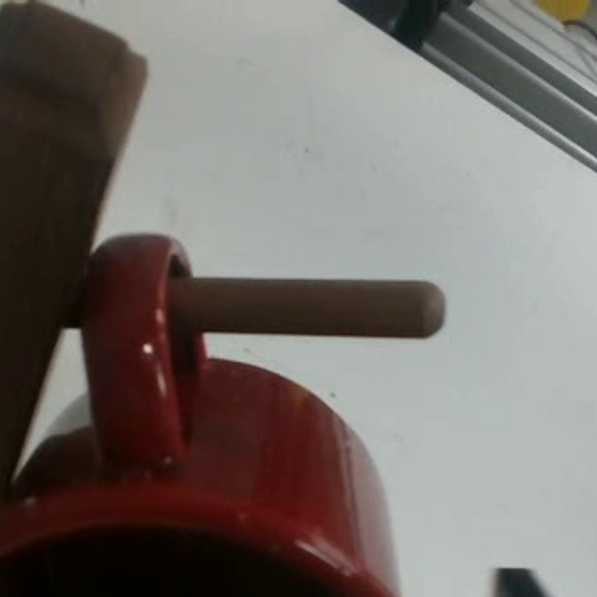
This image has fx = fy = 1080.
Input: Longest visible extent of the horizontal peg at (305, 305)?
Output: My estimate is 43 mm.
